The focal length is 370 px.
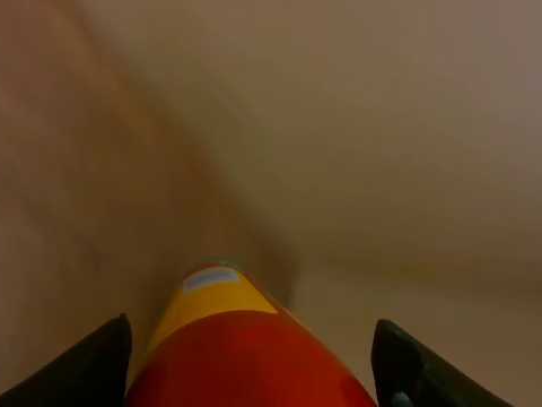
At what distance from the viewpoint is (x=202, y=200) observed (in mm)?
348

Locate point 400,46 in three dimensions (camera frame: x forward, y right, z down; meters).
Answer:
(0.195, 0.068, -0.082)

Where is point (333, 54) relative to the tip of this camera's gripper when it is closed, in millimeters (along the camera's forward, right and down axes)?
(116, 41, -119)

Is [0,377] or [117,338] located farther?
[0,377]

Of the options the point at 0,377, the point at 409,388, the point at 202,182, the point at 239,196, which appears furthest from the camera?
the point at 239,196

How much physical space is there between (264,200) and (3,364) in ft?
0.88

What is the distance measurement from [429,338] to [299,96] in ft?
1.32

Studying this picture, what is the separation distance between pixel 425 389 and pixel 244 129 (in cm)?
25.6

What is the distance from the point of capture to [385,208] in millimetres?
356

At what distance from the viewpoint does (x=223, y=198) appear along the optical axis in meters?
0.38

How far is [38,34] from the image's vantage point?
197 millimetres

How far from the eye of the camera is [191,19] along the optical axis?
0.693 ft

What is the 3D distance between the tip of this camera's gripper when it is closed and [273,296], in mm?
432

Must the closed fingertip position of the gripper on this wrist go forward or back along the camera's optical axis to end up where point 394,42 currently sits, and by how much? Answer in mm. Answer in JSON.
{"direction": "forward", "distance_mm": 99}

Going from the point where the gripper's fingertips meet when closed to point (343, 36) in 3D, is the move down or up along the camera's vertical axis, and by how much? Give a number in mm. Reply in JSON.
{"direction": "up", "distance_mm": 124}

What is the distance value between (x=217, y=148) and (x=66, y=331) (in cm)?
19.1

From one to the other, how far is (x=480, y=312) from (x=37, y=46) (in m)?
0.55

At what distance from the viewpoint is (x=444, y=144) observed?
0.26 metres

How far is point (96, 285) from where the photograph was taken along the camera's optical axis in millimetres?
243

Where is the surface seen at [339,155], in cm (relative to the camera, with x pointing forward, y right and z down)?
(30.2, 5.5, -3.9)

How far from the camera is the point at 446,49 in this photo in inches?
7.48

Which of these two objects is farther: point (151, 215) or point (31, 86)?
point (151, 215)

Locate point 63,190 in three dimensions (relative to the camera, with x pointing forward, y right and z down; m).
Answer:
(0.217, -0.127, -0.008)

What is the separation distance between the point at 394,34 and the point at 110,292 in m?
0.24

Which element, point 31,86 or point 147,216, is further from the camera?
point 147,216

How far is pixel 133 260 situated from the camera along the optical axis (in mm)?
272

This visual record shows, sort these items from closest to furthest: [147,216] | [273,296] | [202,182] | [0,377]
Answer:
[0,377] → [147,216] → [202,182] → [273,296]
